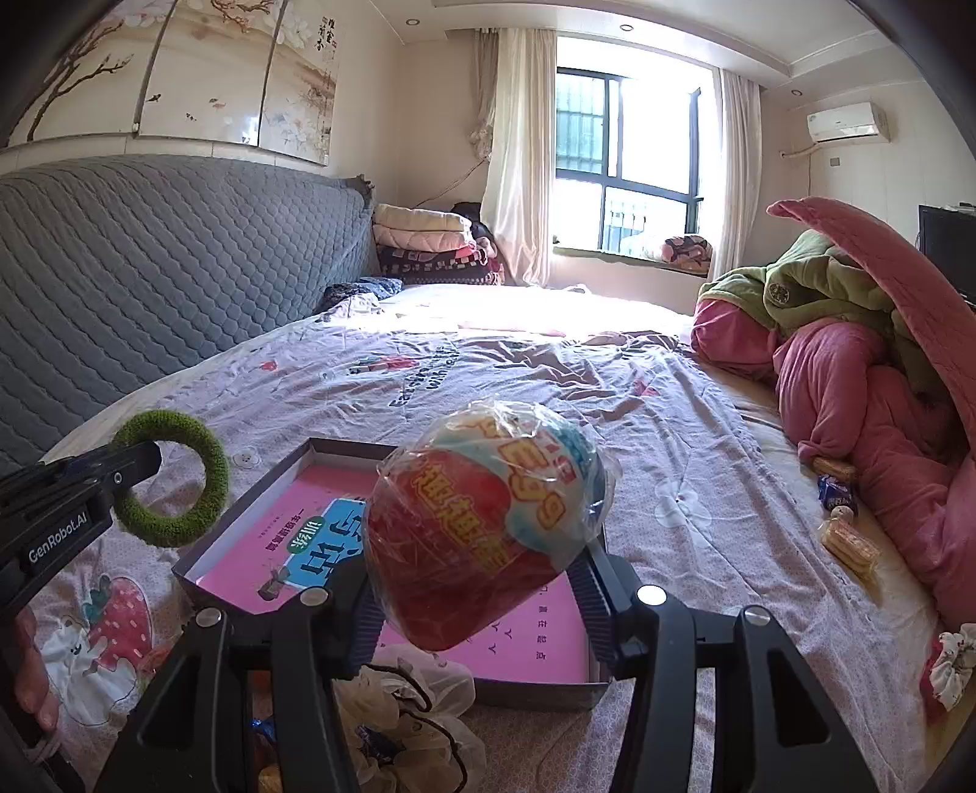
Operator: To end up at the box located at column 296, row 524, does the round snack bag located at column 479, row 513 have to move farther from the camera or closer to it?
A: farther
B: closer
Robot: A: farther
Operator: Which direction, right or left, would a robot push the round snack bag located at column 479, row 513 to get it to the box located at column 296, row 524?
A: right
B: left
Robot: B: left
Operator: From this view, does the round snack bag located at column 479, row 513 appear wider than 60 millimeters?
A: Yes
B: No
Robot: B: No
